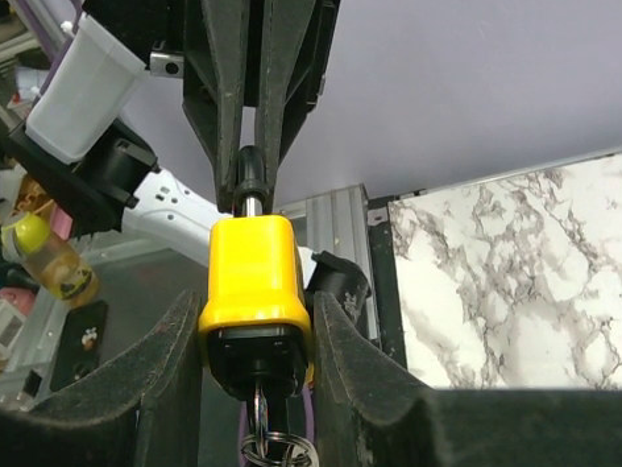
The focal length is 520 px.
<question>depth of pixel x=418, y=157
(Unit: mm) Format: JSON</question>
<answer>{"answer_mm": 781}</answer>
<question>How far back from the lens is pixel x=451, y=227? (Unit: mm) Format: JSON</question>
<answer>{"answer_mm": 716}</answer>
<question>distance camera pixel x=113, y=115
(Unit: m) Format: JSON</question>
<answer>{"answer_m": 0.416}</answer>
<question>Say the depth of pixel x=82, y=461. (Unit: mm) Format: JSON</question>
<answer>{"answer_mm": 48}</answer>
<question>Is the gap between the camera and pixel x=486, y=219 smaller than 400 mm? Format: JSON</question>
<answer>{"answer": false}</answer>
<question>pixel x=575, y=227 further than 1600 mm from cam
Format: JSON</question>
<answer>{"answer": false}</answer>
